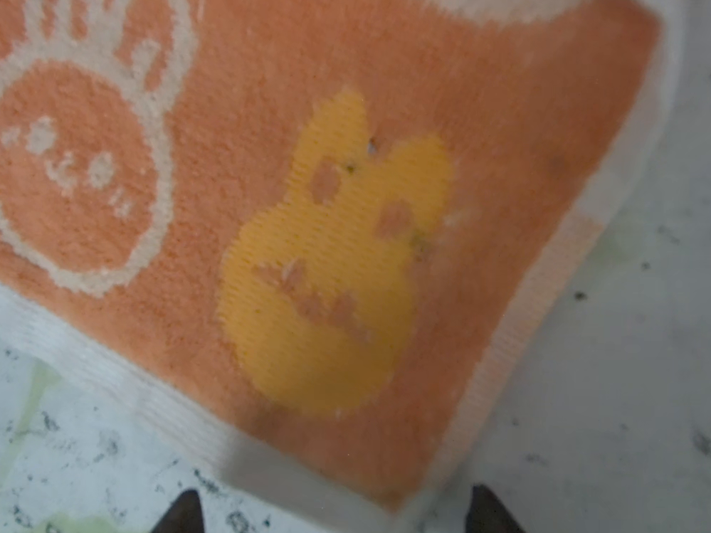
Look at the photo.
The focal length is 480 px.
Query: Camera distance of the yellow bunny at column 331, row 265?
[a] 9.3 centimeters [b] 18.1 centimeters [c] 35.2 centimeters [d] 68.5 centimeters
Result: [a] 9.3 centimeters
Query: Is the spot at column 578, row 324 in front of the spot at column 113, row 517, as seen from the camera?
[a] No [b] Yes
Result: [b] Yes
Query: Is the spot at column 146, row 512 less than 6.1 centimeters out from the lens?
[a] No [b] Yes
Result: [a] No
Query: What is the direct line distance between the yellow bunny at column 331, row 265 and the spot at column 148, row 212?
[a] 3.9 centimeters [b] 2.5 centimeters
Result: [a] 3.9 centimeters
Query: Based on this photo, what's the distance between the spot at column 578, row 324 and the spot at column 225, row 231?
[a] 2.4 centimeters [b] 4.8 centimeters [c] 3.4 centimeters [d] 6.8 centimeters
Result: [d] 6.8 centimeters
Query: hey which is further back, the spot at column 81, row 408 or the spot at column 334, row 30
[a] the spot at column 81, row 408 [b] the spot at column 334, row 30
Result: [a] the spot at column 81, row 408
